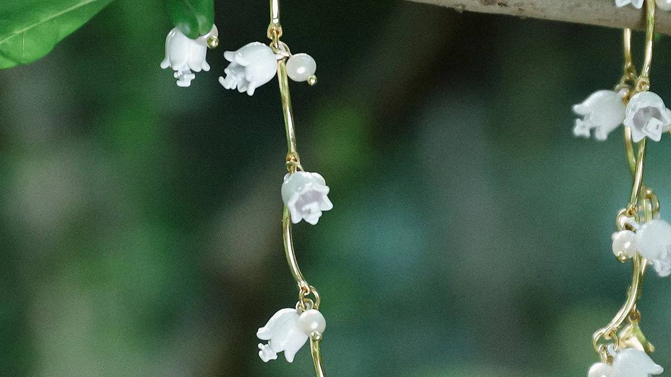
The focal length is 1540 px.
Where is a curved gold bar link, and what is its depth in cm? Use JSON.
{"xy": [625, 307], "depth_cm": 31.9}
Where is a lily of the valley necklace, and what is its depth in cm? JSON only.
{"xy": [607, 341], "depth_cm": 32.7}
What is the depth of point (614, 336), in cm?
32.2
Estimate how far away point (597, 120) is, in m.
0.313
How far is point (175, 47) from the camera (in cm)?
27.4
